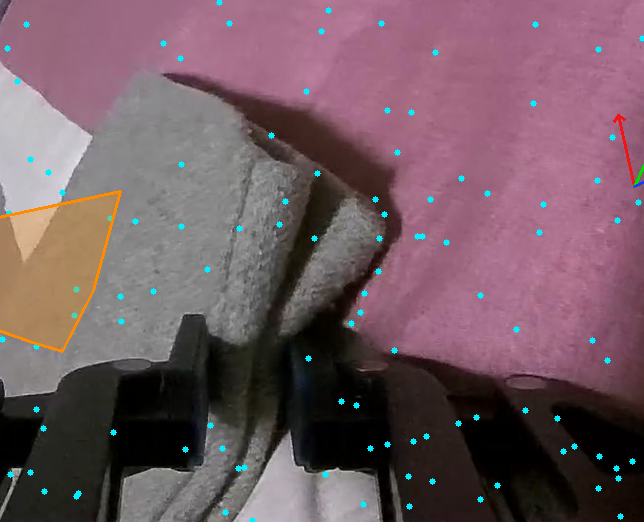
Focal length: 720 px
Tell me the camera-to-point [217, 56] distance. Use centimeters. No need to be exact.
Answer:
24 cm.
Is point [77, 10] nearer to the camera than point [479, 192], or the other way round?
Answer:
Point [479, 192].
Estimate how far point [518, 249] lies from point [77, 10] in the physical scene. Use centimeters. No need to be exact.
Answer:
42 cm.
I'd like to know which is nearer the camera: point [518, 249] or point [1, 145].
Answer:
Point [518, 249].
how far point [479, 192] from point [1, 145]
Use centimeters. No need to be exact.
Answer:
41 cm.
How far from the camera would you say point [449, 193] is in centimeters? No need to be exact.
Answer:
14 cm.
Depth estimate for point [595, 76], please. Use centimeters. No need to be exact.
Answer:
12 cm.
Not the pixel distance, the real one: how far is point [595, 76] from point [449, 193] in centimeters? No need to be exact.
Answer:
4 cm.
